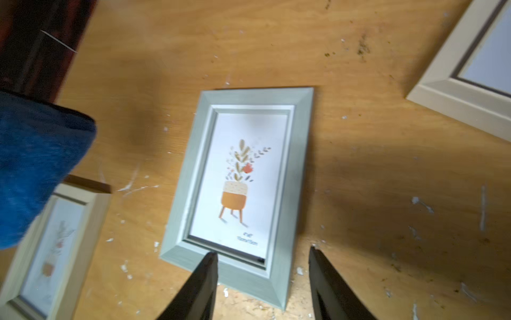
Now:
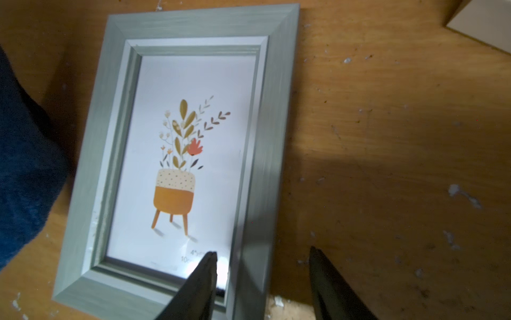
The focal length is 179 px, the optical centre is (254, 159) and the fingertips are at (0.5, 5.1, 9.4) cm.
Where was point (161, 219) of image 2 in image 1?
[225, 212]
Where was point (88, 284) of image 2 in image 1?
[180, 250]
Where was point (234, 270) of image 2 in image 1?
[271, 246]
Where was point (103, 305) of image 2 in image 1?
[190, 262]
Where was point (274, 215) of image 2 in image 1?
[297, 213]
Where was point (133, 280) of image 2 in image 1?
[208, 248]
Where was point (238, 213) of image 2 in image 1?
[274, 210]
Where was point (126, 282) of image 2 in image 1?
[203, 249]
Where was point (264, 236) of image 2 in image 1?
[290, 226]
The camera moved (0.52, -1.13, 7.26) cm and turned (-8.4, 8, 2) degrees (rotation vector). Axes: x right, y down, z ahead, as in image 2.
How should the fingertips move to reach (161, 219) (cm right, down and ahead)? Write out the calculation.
Same point in image 1: (225, 212)
Lens distortion: small
Without the rotation = (225, 212) rotated by (8.4, -8, -2) degrees = (201, 187)
Shift in x = 201 - 161 = 40 px
Pixels from centre = 201 - 254 = -53 px
Depth = (focal length * move right - pixels from centre * move ahead) / shift = (179 * 0.52 - (-53) * 7.26) / 40 = (93.08 - (-384.78)) / 40 = 477.86 / 40 = 11.9 cm
Right of the camera ~ -6.2 cm
Down from the camera ~ 3.7 cm
Offset = (right, down, depth) - fingertips = (-6.2, 3.7, 11.9) - (0.5, 5.1, 9.4) = (-6.7, -1.4, 2.5) cm
Between the fingers? no
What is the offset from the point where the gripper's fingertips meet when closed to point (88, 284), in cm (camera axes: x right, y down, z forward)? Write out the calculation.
Same point in image 1: (180, 250)
Lens distortion: small
Without the rotation = (180, 250) rotated by (8.4, -8, -2) degrees = (158, 227)
Shift in x = 158 - 88 = 70 px
Pixels from centre = 158 - 254 = -96 px
Depth = (focal length * move right - pixels from centre * move ahead) / shift = (179 * 0.52 - (-96) * 7.26) / 70 = (93.08 - (-696.96)) / 70 = 790.04 / 70 = 11.3 cm
Right of the camera ~ -10.6 cm
Down from the camera ~ 7.4 cm
Offset = (right, down, depth) - fingertips = (-10.6, 7.4, 11.3) - (0.5, 5.1, 9.4) = (-11.1, 2.3, 1.9) cm
Between the fingers? no
